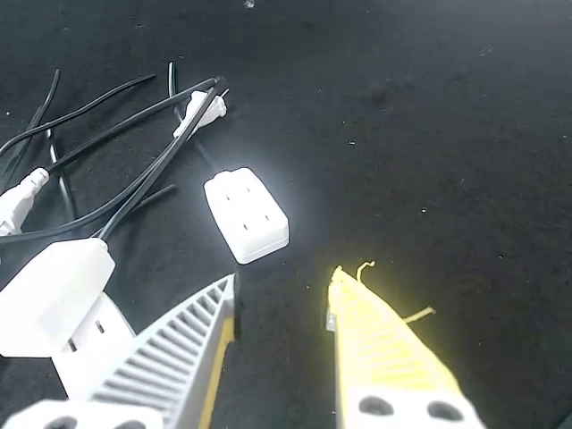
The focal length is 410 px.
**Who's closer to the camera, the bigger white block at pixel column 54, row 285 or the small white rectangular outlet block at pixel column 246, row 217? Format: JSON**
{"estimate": "bigger white block"}

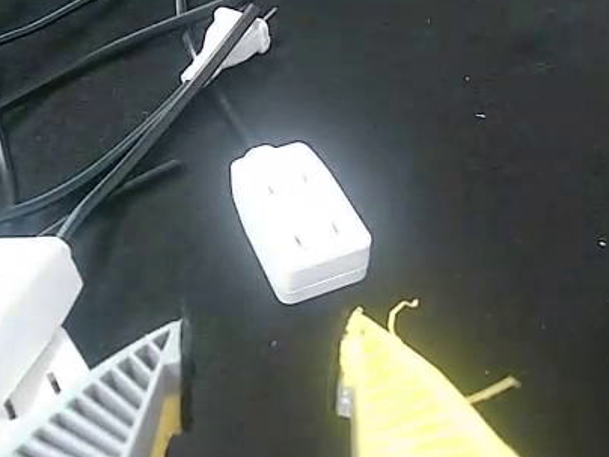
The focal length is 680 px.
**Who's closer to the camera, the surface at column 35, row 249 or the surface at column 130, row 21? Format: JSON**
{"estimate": "surface at column 35, row 249"}

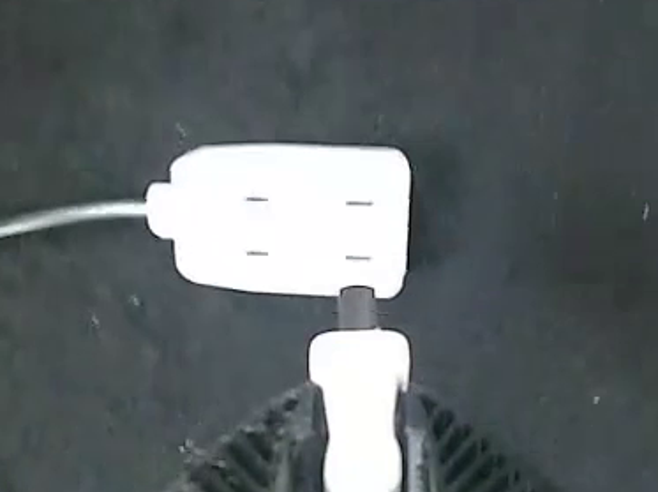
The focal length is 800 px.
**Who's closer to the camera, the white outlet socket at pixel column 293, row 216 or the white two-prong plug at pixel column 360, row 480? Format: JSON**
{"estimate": "white two-prong plug"}

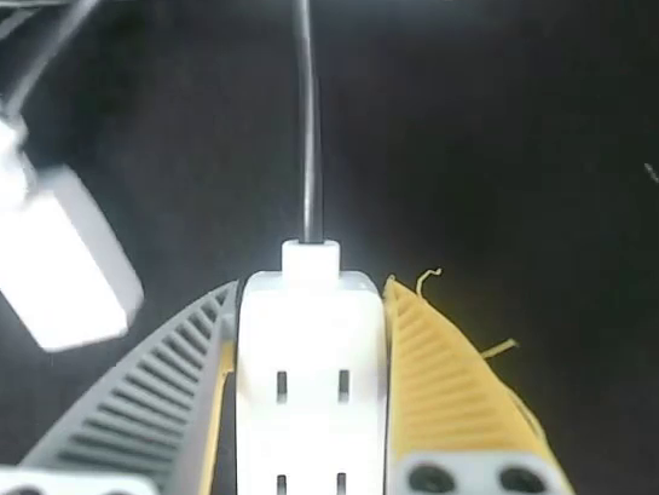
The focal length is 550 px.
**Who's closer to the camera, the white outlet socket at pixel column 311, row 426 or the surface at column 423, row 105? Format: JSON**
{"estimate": "white outlet socket at pixel column 311, row 426"}

